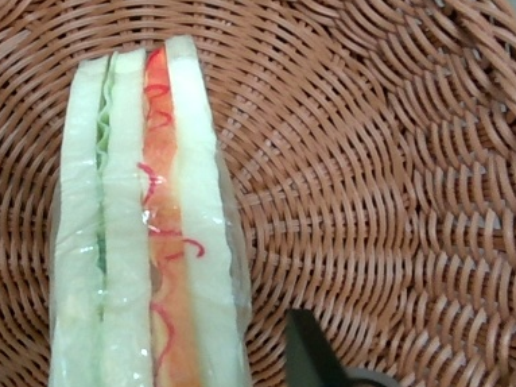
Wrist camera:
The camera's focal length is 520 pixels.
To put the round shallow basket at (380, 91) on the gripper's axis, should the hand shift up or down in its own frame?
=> up
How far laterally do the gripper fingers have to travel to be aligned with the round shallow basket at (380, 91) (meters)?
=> 0.096 m right
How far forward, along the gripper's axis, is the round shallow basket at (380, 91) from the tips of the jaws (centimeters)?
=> 6.7 cm
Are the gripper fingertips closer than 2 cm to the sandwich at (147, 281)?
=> no
